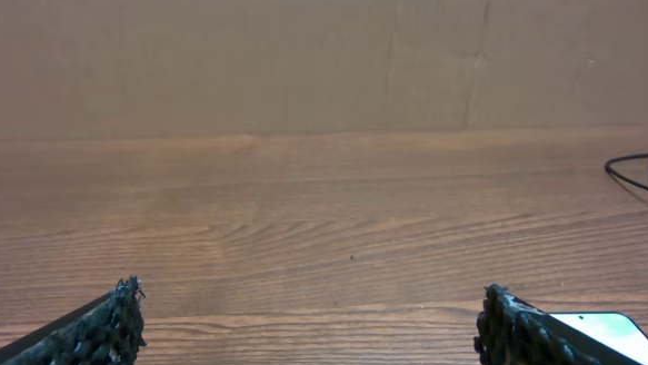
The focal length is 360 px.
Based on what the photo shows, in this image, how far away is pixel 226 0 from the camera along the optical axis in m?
0.517

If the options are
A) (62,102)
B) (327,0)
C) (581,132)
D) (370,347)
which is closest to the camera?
(370,347)

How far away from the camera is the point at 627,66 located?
0.613 meters

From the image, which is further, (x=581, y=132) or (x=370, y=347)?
(x=581, y=132)

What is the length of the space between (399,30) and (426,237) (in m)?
0.339

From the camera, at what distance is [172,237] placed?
38.0cm

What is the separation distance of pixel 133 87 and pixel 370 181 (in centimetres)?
40.2

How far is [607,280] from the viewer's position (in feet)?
1.090

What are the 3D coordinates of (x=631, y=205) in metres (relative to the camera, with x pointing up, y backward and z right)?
(-0.027, -0.437, 0.369)

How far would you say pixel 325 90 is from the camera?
0.592 meters

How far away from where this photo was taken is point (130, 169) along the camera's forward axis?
506mm

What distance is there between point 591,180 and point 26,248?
2.237 feet

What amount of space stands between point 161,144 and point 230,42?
0.197 metres

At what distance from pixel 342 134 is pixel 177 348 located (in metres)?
0.432

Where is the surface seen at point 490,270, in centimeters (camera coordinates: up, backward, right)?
(-8.3, -34.2, 15.6)

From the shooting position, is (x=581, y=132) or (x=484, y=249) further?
(x=581, y=132)

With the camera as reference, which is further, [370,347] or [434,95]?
[434,95]

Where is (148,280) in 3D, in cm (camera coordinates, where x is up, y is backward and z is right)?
(-9.0, -32.7, -16.1)

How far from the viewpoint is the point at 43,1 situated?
49.8 centimetres

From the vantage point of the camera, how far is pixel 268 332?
28.2 cm

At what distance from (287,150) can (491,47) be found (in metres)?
0.367

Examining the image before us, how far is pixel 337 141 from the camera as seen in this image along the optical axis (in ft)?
1.945

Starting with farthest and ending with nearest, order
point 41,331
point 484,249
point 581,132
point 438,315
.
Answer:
point 581,132
point 484,249
point 438,315
point 41,331
